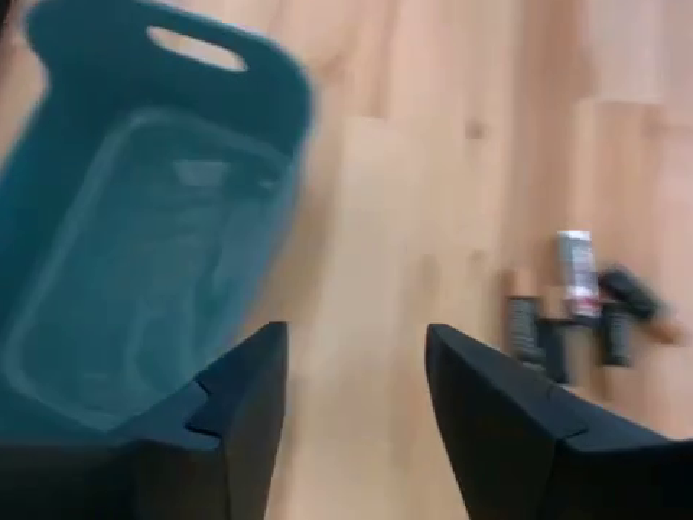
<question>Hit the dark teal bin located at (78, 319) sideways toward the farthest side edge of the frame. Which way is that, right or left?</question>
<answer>Right.</answer>
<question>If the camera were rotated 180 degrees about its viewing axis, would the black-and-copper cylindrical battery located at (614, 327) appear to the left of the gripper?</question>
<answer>Yes.</answer>
